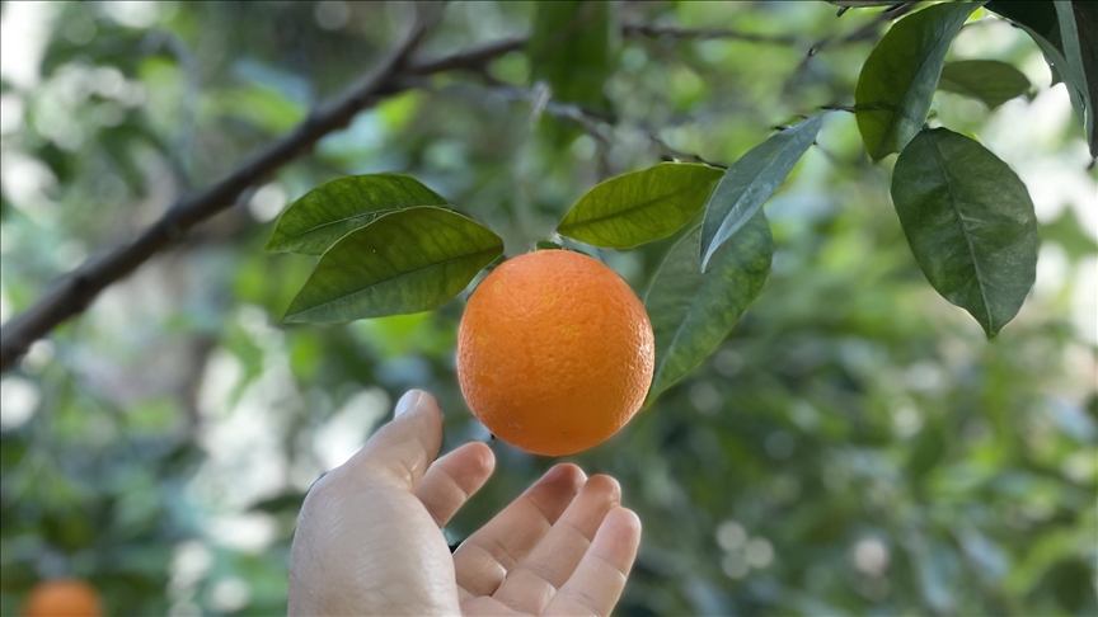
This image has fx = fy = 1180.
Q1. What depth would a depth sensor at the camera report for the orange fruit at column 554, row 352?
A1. Roughly 431 millimeters

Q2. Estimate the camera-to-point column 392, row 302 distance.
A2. Roughly 428 millimeters

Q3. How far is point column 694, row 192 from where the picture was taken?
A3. Roughly 444 millimeters

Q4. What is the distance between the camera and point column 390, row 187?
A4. Roughly 441 millimeters

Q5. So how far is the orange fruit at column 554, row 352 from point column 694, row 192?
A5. Roughly 80 millimeters

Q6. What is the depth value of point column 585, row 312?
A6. Roughly 436 millimeters

